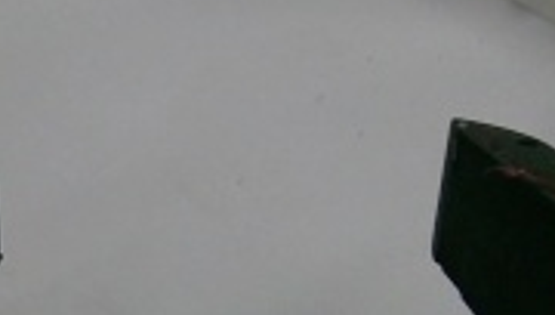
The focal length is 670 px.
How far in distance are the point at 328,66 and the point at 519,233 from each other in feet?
0.632

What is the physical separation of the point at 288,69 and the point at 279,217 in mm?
77

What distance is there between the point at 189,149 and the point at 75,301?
2.77 inches

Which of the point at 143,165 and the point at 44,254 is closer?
the point at 44,254

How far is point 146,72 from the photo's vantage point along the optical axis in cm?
25.9

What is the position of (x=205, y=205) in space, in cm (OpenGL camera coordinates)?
(-2.4, -1.5, -21.7)

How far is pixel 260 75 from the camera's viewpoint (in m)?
0.267

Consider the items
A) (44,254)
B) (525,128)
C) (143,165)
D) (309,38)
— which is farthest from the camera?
(309,38)

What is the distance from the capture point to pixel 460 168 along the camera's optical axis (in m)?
0.102

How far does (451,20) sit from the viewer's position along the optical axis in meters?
0.314

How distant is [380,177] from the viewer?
0.238m

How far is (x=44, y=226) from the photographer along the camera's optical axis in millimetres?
201

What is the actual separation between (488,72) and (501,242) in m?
0.208

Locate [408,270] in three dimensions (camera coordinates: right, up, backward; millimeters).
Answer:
(38, -33, -212)

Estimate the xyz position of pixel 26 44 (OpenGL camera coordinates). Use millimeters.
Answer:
(-103, 46, -261)

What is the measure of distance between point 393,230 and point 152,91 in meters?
0.101

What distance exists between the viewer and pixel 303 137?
0.246 m

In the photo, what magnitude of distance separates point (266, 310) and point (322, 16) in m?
0.153

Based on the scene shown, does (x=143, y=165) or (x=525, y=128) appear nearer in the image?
(x=143, y=165)

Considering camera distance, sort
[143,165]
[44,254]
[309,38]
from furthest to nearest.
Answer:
[309,38]
[143,165]
[44,254]

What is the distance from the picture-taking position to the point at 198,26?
28.5cm

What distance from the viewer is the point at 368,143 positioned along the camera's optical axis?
24.9cm
